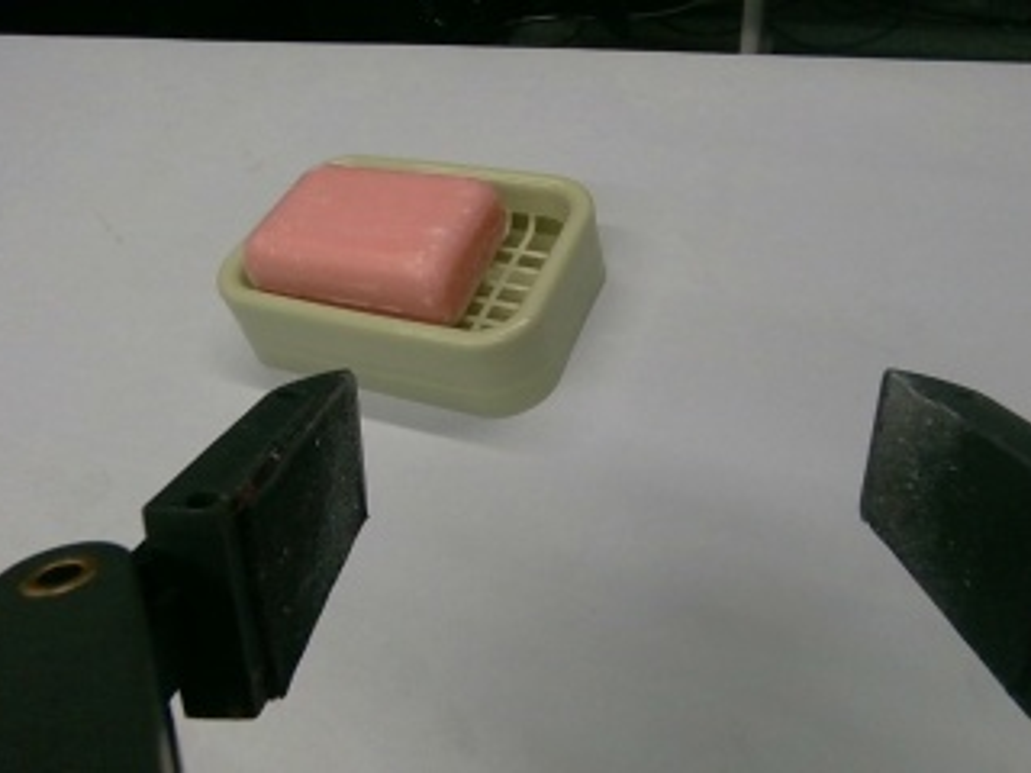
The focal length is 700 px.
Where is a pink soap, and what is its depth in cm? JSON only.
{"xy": [375, 239], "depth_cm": 22.2}
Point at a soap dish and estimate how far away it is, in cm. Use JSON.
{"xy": [478, 365], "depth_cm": 21.1}
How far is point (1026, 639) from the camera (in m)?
0.071
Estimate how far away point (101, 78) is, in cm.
43.4
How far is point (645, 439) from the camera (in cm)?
21.5
